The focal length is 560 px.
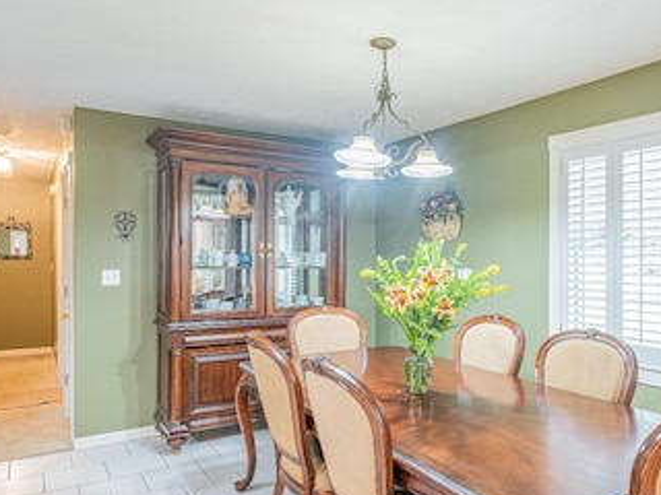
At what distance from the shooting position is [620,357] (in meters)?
2.23

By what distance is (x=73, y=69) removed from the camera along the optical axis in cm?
345

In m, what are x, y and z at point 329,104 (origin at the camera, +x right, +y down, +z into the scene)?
(0.03, -0.99, 3.93)

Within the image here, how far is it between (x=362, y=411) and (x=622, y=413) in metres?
1.05

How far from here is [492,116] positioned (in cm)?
396

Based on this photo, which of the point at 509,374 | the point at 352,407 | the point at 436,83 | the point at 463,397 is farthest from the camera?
the point at 436,83

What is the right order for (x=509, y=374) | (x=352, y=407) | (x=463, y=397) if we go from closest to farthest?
(x=352, y=407), (x=463, y=397), (x=509, y=374)

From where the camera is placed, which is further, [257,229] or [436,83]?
[257,229]

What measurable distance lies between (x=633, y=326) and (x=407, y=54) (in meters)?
1.90

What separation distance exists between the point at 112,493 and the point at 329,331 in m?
1.49

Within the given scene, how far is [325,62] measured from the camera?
3087mm

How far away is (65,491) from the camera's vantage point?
3.59 metres

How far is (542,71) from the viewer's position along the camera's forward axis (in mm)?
3004

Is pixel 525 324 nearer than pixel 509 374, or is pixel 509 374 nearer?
pixel 509 374

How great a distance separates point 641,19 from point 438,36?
36.1 inches

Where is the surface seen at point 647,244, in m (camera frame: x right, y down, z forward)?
(1.70, -0.02, 2.75)

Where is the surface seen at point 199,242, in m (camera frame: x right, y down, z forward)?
(-0.90, -0.04, 4.39)

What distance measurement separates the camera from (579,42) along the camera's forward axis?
100 inches

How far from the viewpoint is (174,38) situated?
9.40 ft

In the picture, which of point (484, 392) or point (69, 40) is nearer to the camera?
point (484, 392)

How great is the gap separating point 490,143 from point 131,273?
283cm

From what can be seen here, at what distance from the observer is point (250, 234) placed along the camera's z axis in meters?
4.48

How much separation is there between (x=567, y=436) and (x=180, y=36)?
244 centimetres
